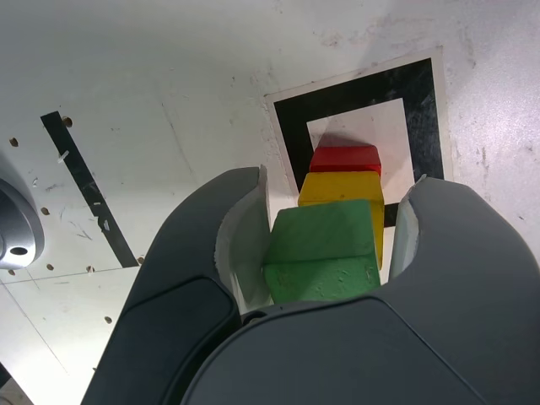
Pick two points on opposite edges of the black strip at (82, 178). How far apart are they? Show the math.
Actual size ≈ 14.9 cm
Edge pixels: (48, 114), (129, 265)
Apparent size = √((129 - 48)² + (265 - 114)²) = 171 px
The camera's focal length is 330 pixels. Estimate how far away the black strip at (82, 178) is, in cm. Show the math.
Distance = focal length × actual size / apparent size = 330 × 14.9 / 171 = 28.8 cm
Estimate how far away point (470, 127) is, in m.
0.201
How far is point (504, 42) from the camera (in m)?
0.180
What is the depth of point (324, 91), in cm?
21.2
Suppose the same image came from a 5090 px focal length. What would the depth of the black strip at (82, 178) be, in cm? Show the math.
Distance = focal length × actual size / apparent size = 5090 × 14.9 / 171 = 443.5 cm
